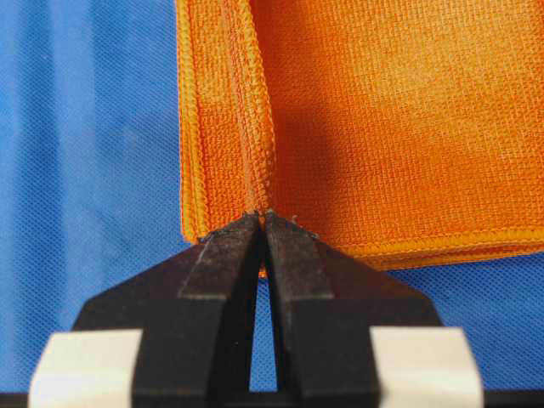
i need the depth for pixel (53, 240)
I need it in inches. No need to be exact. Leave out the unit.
9
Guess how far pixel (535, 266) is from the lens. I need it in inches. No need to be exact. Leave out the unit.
8
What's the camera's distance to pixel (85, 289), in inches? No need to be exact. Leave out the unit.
9
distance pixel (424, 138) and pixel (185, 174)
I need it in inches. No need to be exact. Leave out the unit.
4
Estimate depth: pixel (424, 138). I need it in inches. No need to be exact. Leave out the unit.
8
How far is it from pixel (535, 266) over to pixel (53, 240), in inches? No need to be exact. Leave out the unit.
7
